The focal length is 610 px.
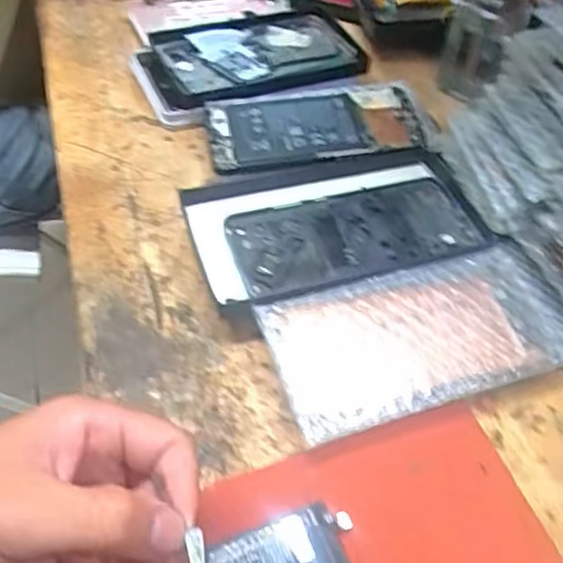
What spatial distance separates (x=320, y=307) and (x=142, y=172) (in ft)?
0.64

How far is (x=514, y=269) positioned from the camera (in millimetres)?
387

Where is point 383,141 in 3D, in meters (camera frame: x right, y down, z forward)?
(0.076, -0.104, 0.453)

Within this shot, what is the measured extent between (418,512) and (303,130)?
0.28 m

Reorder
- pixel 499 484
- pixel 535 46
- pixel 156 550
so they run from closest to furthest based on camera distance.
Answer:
pixel 156 550 → pixel 499 484 → pixel 535 46

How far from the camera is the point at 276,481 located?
312mm

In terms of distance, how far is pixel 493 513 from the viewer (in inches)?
12.06

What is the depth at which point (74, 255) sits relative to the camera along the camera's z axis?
1.339 feet

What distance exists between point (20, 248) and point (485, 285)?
649 mm

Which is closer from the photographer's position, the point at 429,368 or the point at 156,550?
the point at 156,550

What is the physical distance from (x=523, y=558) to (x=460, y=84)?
0.41 m

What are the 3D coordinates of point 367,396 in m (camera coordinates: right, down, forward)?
(0.046, 0.062, 0.323)

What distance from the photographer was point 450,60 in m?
0.54

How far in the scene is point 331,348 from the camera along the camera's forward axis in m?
0.34

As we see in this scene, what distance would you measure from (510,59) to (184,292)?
0.26 m

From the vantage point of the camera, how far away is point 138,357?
0.36 metres

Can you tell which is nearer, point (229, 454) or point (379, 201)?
point (229, 454)

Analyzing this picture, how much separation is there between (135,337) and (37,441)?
142 millimetres

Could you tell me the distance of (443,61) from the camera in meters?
0.55

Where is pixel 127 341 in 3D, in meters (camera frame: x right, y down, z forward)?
(-0.093, 0.036, 0.370)

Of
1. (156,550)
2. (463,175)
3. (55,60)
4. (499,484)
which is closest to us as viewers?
(156,550)

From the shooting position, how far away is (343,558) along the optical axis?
28.3 centimetres

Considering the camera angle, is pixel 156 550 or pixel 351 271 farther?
pixel 351 271
